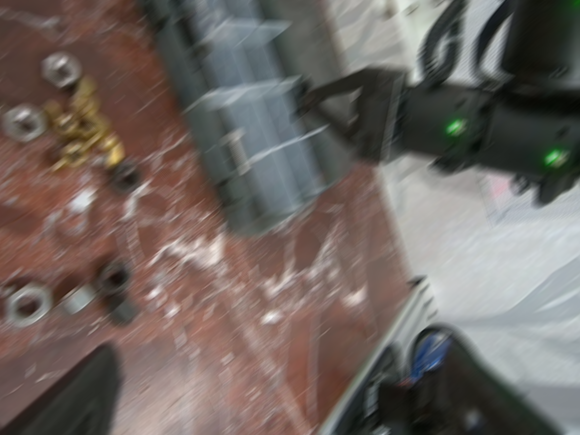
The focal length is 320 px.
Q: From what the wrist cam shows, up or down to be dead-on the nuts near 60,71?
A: up
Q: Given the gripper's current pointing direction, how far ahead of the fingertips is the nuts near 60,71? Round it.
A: 23 centimeters
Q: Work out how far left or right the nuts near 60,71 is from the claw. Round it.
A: left 19 centimeters
